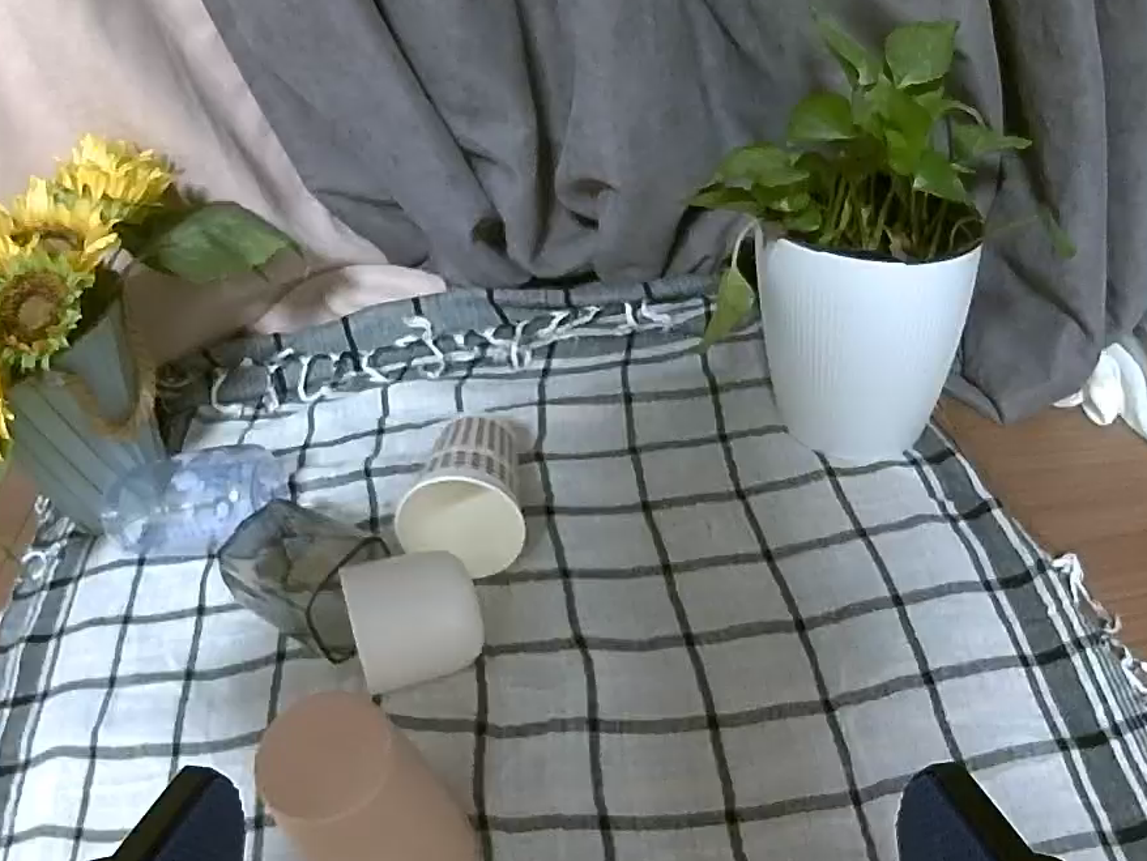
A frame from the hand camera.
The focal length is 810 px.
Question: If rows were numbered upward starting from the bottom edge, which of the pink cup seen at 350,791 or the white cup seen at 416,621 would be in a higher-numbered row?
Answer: the white cup

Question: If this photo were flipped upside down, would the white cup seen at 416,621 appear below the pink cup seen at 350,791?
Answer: yes

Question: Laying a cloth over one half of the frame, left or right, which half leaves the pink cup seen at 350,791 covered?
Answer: left

